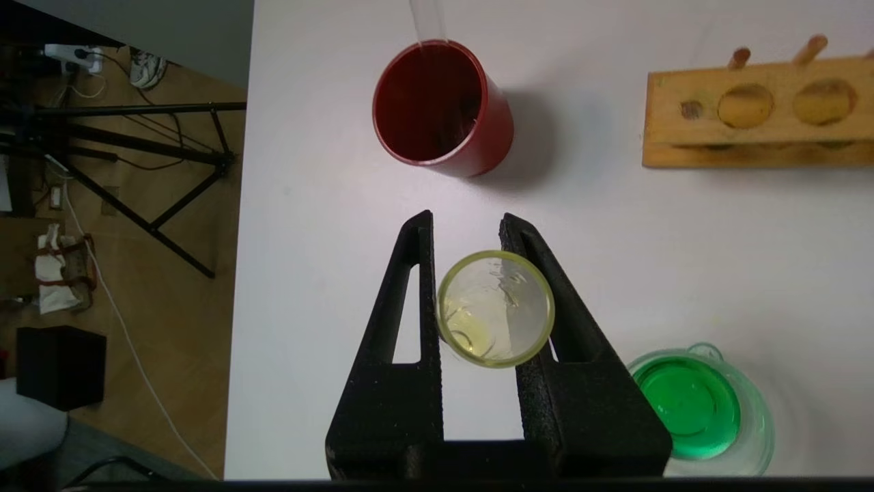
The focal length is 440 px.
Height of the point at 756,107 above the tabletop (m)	0.09
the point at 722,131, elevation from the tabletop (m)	0.09
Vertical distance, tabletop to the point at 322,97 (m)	0.00
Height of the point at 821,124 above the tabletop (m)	0.09
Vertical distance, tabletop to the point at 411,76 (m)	0.07
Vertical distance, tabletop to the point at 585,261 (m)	0.00
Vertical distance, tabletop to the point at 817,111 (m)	0.09
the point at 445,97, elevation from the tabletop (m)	0.03
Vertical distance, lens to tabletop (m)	0.35
